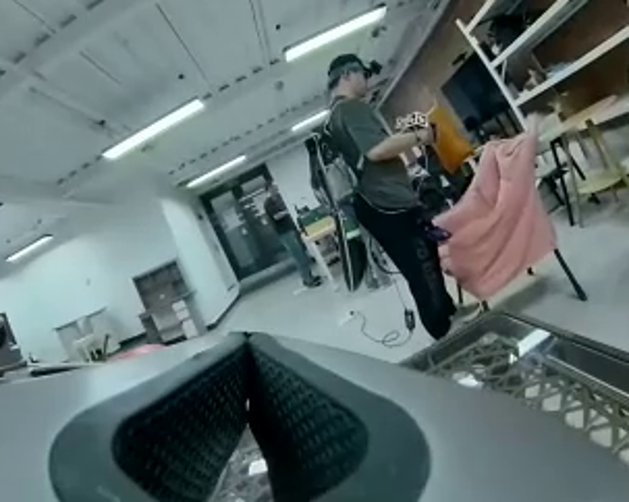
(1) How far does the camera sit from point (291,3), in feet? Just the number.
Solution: 8.1
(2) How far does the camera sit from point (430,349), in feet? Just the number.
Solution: 2.0
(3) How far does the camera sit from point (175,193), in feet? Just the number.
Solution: 15.6
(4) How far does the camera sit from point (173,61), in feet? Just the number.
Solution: 8.0
